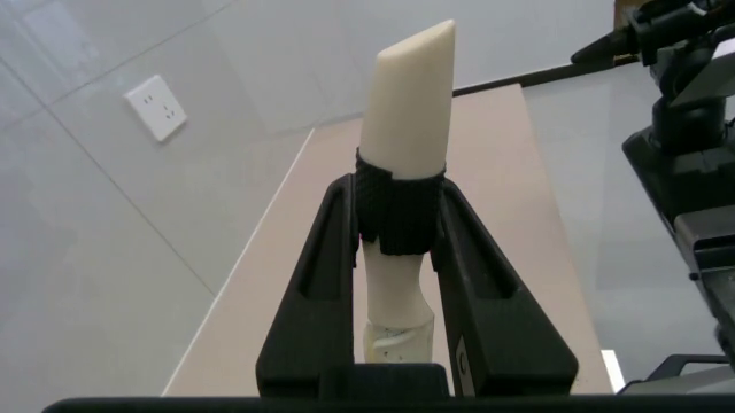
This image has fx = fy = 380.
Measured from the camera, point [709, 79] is 49.9 centimetres away.
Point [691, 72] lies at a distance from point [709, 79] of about 2.5 centimetres.
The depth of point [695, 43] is 48.8 centimetres.
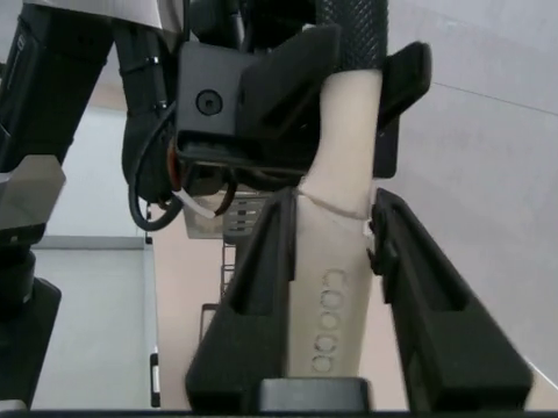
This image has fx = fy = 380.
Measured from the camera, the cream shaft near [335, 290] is 12.2 centimetres away.
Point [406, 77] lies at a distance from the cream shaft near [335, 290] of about 8.0 centimetres.
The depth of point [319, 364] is 12.8 centimetres.
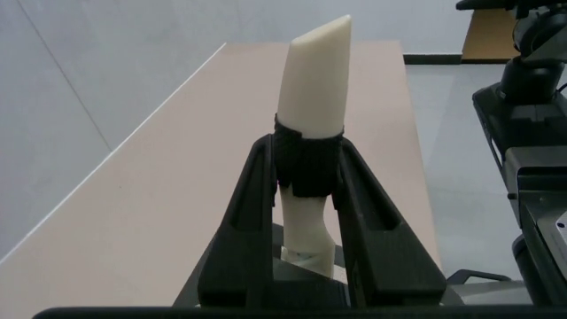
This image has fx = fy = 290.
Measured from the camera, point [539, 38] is 47.1 centimetres away.
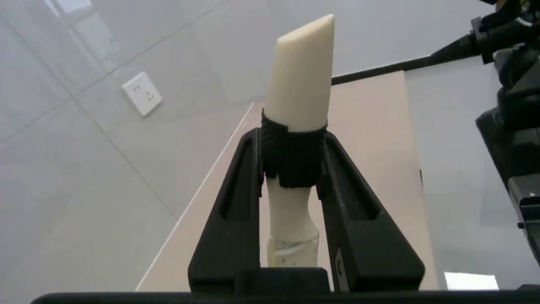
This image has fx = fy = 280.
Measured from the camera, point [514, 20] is 45.0 centimetres away.
